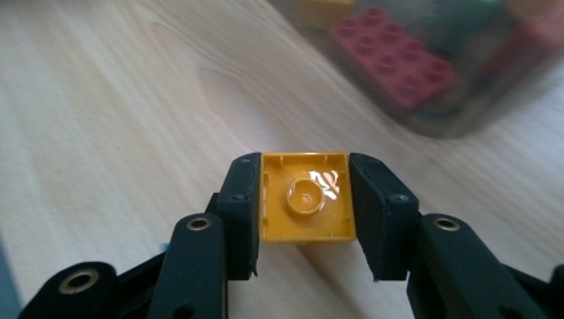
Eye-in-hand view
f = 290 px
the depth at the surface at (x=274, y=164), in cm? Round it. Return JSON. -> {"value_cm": 10}
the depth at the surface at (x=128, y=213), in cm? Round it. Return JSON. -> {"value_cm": 13}
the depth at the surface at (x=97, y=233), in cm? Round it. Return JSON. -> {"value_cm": 13}
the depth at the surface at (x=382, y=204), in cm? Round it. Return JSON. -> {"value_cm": 7}
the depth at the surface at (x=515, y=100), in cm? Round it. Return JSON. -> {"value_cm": 15}
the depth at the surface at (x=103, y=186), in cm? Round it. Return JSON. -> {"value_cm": 14}
